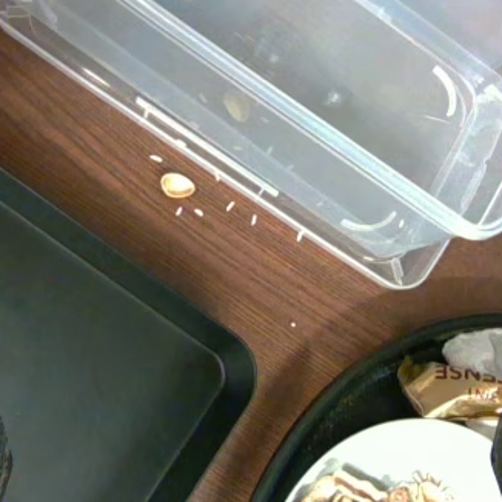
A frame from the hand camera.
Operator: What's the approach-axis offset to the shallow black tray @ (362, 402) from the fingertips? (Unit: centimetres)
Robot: 16.1 cm
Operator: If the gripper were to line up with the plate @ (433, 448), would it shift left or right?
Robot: right
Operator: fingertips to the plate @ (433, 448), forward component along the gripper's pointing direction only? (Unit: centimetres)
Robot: 13.7 cm
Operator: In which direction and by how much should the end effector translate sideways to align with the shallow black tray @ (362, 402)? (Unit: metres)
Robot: right 0.064 m
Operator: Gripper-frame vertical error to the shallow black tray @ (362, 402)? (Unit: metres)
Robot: down 0.136 m
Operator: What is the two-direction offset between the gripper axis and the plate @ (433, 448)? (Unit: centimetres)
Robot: right 10.2 cm / down 15.0 cm
